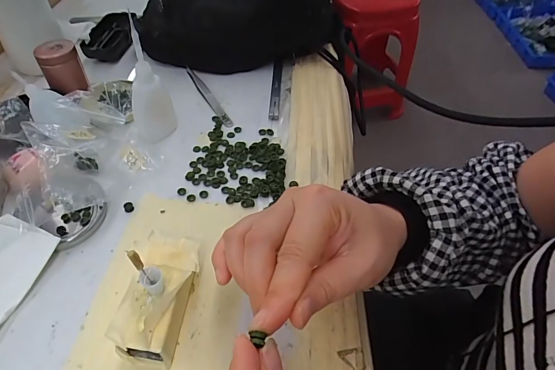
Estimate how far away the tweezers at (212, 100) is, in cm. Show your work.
Edge pixels: (186, 67), (231, 127)
True size across the view ≈ 9.1 cm
Size in the image = sqrt((231 - 186)^2 + (127 - 67)^2) = 75 px
Focal length ≈ 350 px
Distance = focal length * true size / size in the image = 350 * 9.1 / 75 = 42.5 cm
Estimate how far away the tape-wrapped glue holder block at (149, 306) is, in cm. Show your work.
Edge pixels: (169, 238), (135, 360)
True size across the view ≈ 8.5 cm
Size in the image = sqrt((169 - 135)^2 + (360 - 238)^2) = 127 px
Distance = focal length * true size / size in the image = 350 * 8.5 / 127 = 23.4 cm
